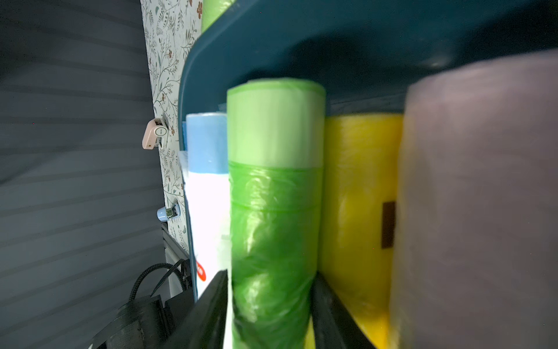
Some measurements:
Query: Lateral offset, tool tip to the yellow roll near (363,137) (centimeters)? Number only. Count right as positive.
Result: 3.6
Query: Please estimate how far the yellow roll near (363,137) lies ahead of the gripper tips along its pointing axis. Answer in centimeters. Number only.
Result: 1.3
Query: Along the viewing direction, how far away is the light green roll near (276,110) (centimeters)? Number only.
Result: 6.1
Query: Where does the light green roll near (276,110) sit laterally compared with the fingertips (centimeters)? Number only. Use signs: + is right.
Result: 0.1
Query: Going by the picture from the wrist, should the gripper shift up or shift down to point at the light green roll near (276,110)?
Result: up
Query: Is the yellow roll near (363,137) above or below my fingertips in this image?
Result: above
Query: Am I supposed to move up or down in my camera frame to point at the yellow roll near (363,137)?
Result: up
